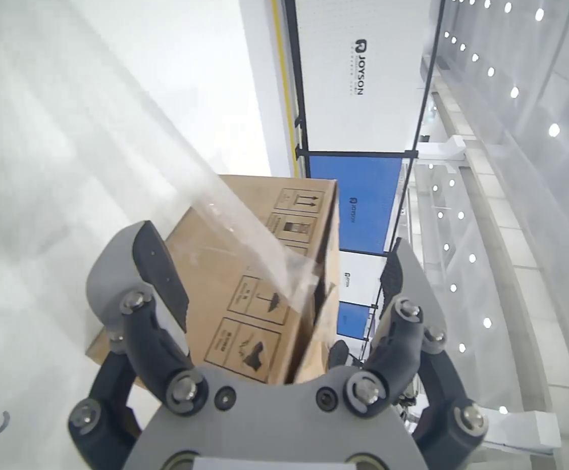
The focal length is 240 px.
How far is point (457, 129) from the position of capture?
573.7cm

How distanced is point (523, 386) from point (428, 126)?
5804 millimetres

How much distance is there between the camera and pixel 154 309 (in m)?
0.078

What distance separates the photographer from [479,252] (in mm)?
5340

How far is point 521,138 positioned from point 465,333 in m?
4.330

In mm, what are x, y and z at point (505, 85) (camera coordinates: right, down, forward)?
(4917, -3331, 4981)

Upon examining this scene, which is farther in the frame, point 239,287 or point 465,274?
point 465,274

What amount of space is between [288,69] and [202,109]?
2147mm

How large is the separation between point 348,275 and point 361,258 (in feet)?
1.463

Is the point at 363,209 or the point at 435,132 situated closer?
the point at 363,209

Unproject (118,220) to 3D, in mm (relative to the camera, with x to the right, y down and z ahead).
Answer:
(-144, -13, 201)

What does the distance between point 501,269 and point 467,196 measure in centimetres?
180.4

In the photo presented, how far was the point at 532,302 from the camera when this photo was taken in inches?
163.77

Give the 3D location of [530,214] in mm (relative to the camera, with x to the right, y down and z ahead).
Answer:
(4889, -399, 4591)

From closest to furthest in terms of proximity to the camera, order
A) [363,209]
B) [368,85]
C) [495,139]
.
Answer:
[368,85], [363,209], [495,139]

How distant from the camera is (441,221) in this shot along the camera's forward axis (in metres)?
6.273

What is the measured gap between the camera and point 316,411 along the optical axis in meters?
0.057

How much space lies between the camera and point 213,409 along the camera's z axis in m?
0.056

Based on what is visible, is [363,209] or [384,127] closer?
[384,127]

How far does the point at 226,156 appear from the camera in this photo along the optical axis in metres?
0.344

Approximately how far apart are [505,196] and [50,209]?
696.2 cm

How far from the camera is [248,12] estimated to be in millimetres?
1358

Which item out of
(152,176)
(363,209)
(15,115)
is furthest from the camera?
(363,209)
